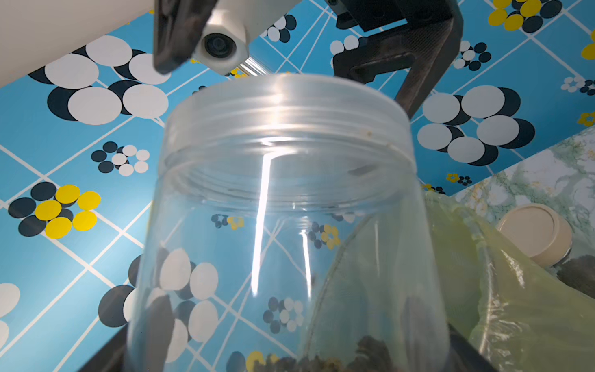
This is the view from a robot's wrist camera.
### Estimate the real-world distance between pixel <236, 115> and pixel <385, 57>. I need it in centimetres.
10.8

### Which is the far one, pixel <103, 164> or pixel <95, 309>?
pixel <103, 164>

### For this image, determine the depth of pixel <385, 57>. I need it in centimetres.
13.6

